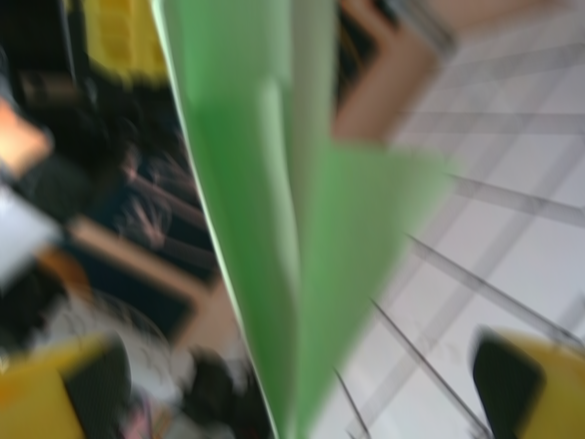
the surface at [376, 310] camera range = 487 millimeters
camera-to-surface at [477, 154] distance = 488 millimeters
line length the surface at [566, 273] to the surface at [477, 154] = 228 millimeters
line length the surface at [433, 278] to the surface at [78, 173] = 381 millimeters
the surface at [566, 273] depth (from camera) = 307 millimeters
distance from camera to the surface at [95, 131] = 253 millimeters
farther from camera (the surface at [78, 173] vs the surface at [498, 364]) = the surface at [78, 173]
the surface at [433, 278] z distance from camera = 431 millimeters
